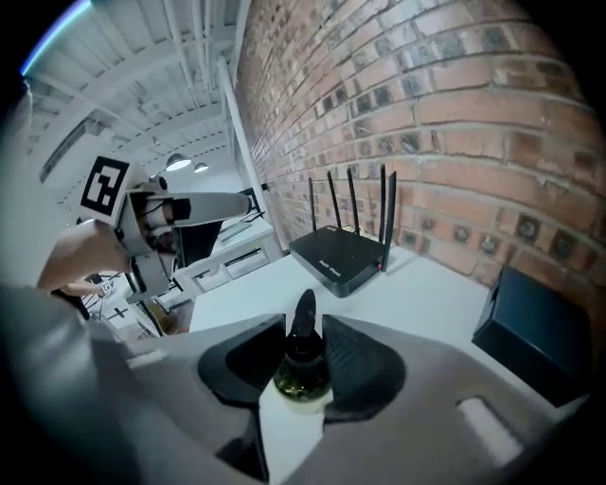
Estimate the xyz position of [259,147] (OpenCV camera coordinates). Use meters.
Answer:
(-0.439, -0.965, 1.249)

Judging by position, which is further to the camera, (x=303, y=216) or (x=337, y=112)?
(x=303, y=216)

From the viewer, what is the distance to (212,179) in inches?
183.99

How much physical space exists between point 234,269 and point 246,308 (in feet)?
5.87

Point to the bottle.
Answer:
[301, 379]

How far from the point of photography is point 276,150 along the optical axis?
2.963 feet

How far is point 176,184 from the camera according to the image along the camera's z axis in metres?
3.96

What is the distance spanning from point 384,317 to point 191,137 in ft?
17.32

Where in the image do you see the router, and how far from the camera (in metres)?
(340, 258), 0.322 metres

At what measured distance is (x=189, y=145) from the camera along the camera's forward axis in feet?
10.42

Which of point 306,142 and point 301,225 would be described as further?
point 301,225

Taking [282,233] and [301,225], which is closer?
[301,225]

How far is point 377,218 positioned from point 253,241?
602mm

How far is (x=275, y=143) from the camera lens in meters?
0.88

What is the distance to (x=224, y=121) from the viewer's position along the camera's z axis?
7.213 ft

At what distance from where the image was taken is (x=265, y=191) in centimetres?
168.5

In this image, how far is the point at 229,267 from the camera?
76.38 inches

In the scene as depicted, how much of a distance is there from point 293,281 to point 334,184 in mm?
403

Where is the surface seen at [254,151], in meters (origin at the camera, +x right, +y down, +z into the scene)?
(-0.611, -1.140, 1.541)
